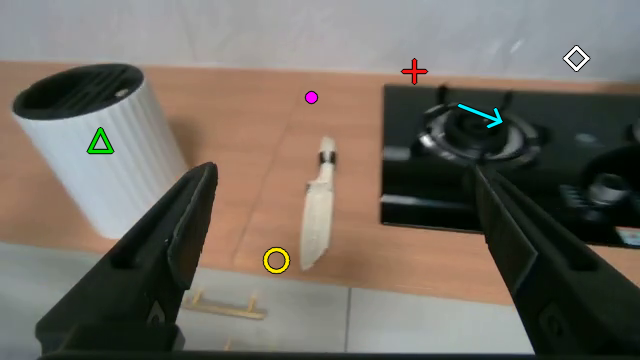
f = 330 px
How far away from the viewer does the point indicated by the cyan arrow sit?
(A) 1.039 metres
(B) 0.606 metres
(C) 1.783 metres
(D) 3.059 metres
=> (B) 0.606 metres
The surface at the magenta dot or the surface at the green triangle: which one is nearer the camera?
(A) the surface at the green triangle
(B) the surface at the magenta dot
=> (A) the surface at the green triangle
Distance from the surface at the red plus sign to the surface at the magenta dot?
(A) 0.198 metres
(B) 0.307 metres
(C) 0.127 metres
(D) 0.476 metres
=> (B) 0.307 metres
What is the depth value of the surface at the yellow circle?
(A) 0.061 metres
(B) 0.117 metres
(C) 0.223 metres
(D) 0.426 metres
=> (D) 0.426 metres
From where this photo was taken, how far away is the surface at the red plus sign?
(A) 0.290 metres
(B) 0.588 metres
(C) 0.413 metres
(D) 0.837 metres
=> (D) 0.837 metres
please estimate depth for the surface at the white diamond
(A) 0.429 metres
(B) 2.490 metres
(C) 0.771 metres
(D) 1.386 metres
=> (C) 0.771 metres
